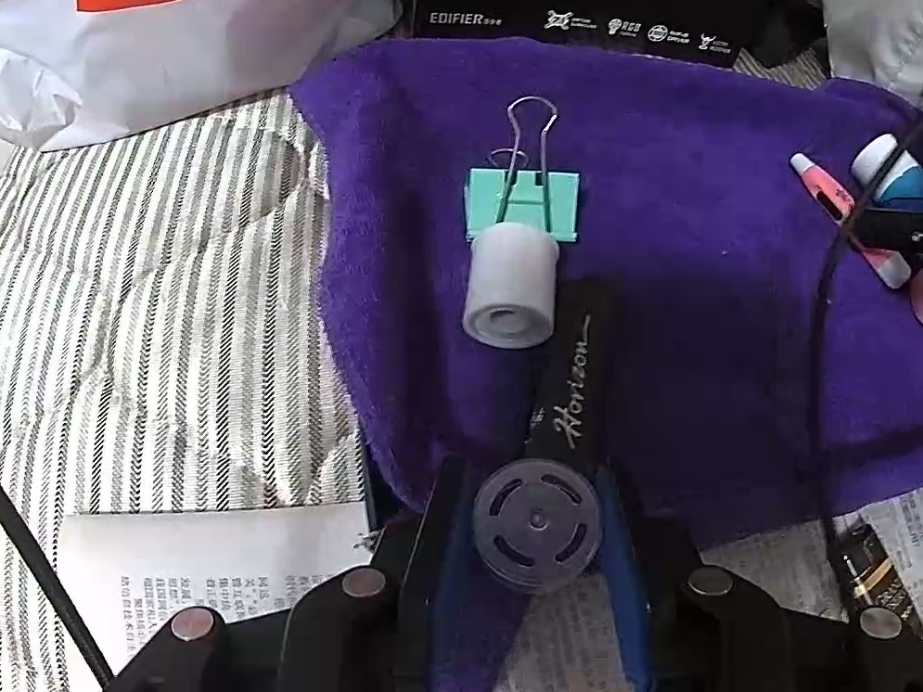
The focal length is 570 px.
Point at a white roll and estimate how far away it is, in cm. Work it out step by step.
Pixel: (511, 288)
Endpoints: (504, 348), (520, 223)
Span in pixels = √((520 − 504)² + (348 − 223)²) = 126 px
True span ≈ 4.1 cm
Distance from the camera = focal length × true span ÷ span in pixels = 570 × 4.1 ÷ 126 = 18.5 cm
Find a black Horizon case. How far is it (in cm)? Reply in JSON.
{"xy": [570, 390], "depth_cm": 17.4}
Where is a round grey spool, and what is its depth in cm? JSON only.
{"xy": [536, 527], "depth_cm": 11.6}
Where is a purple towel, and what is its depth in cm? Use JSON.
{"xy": [690, 129], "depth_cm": 26.8}
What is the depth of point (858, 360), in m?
0.220
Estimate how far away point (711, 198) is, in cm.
25.2
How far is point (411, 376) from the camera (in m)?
0.160
